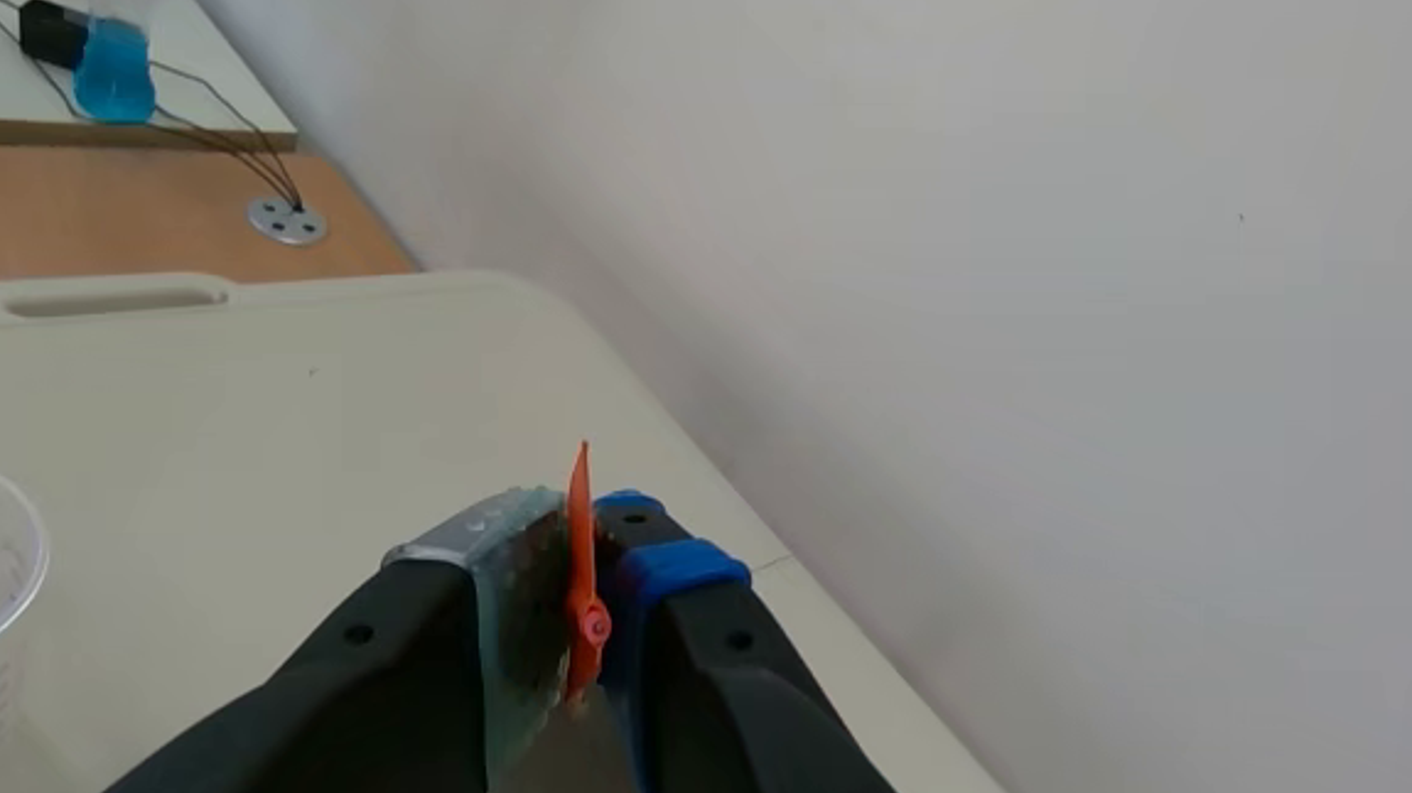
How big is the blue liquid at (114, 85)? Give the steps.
Physical size ~ 8.8 cm
Opposite edges: (114, 20), (114, 121)
Apparent size = 121 - 20 = 101 px
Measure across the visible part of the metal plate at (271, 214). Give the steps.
Physical size ~ 7.4 cm
Opposite edges: (248, 210), (325, 234)
Apparent size = sqrt((325 - 248)**2 + (234 - 210)**2) = 81 px
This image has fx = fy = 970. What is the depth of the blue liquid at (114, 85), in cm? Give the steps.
Distance from the camera = focal length * physical size / apparent size = 970 * 8.8 / 101 = 84.5 cm
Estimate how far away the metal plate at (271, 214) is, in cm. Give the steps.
Distance from the camera = focal length * physical size / apparent size = 970 * 7.4 / 81 = 88.6 cm
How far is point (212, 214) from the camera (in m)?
0.898
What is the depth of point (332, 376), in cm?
50.6
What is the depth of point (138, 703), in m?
0.351
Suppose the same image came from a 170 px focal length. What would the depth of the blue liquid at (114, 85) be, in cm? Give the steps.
Distance from the camera = focal length * physical size / apparent size = 170 * 8.8 / 101 = 14.8 cm
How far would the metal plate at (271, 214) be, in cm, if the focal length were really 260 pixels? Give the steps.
Distance from the camera = focal length * physical size / apparent size = 260 * 7.4 / 81 = 23.8 cm
